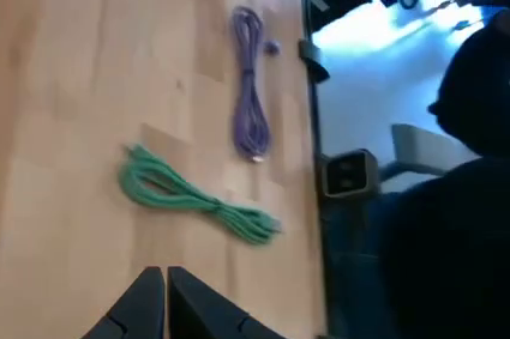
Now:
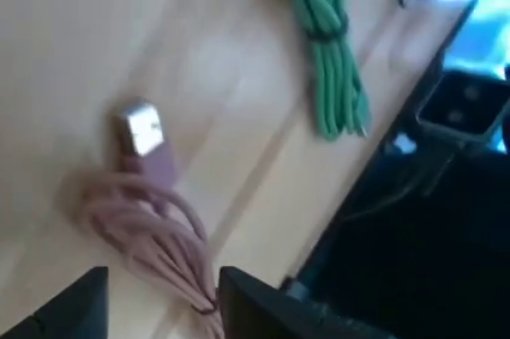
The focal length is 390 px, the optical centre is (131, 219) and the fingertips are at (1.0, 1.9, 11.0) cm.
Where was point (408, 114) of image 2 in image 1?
[322, 196]
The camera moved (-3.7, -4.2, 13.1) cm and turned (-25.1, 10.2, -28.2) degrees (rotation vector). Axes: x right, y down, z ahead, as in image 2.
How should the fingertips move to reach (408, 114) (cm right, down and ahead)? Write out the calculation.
In image 1: (322, 196)
Lens distortion: small
With the camera's turn undone = (322, 196) rotated by (25.1, -10.2, 28.2) degrees = (284, 106)
Disparity in x = 284 - 408 = -124 px
Pixels from centre = 284 - 131 = 153 px
Depth = (focal length * move right - pixels from centre * move ahead) / disparity = (390 * (-3.7) - 153 * 13.1) / (-124) = (-1443 - 2004.3) / (-124) = -3447.3 / (-124) = 27.8 cm
Right of the camera ≈ 20.1 cm
Down from the camera ≈ -7.6 cm
Offset = (right, down, depth) - fingertips = (20.1, -7.6, 27.8) - (1.0, 1.9, 11.0) = (19.1, -9.5, 16.8) cm
If I closed now, would that point be between the fingertips? no
